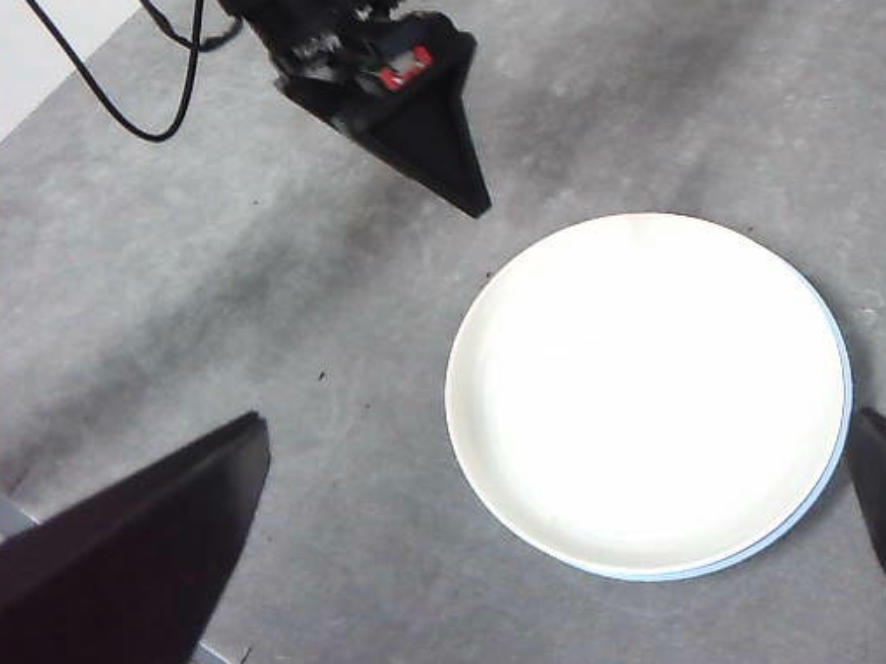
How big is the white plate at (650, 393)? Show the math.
Real size ~ 20.8 cm
Opposite edges: (447, 396), (851, 396)
Size in pixels = 851 - 447 = 404 px
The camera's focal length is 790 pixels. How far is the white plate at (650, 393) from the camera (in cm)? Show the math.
Distance = focal length * real size / size in pixels = 790 * 20.8 / 404 = 40.7 cm
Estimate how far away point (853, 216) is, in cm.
46.6
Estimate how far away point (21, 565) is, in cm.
7.9
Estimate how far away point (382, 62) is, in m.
0.339
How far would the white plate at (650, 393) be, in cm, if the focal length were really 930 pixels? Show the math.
Distance = focal length * real size / size in pixels = 930 * 20.8 / 404 = 47.9 cm
